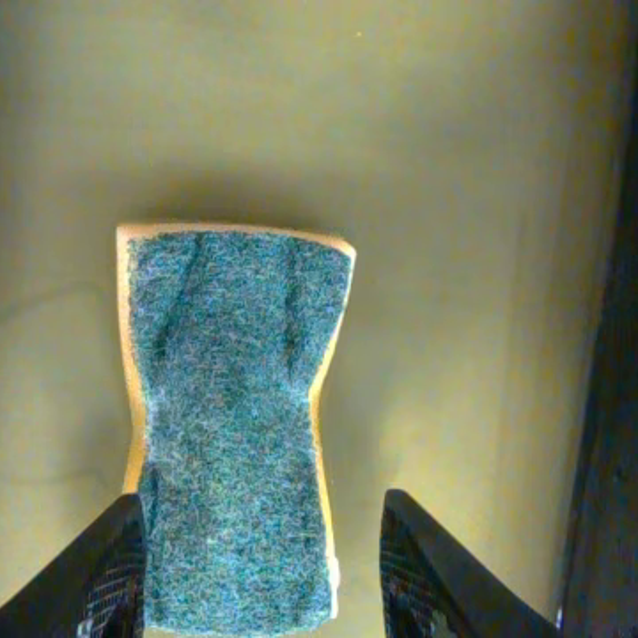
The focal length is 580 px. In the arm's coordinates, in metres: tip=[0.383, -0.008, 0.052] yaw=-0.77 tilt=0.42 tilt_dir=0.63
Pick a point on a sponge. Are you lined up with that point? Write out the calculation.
Sponge: at (233, 291)
Spot straight below the gripper: (251, 466)
Offset right in the picture ≈ -0.005 m
Offset up in the picture ≈ 0.038 m
Picture right, in the arm's axes = (cos(yaw), sin(yaw)) = (cos(-0.77), sin(-0.77)) = (0.718, -0.696)
Picture up, in the arm's axes = (-sin(yaw), cos(yaw)) = (0.696, 0.718)
Move = offset right * picture right + offset up * picture up = -0.005 * (0.718, -0.696) + 0.038 * (0.696, 0.718) = (0.023, 0.031) m
Goal = tip + move = (0.383, -0.008) + (0.023, 0.031) = (0.406, 0.023) m
Length of the move = sqrt(0.023^2 + 0.031^2) = 0.039 m
Lined up (within 0.02 m)? 0.039 >= 0.02, so no
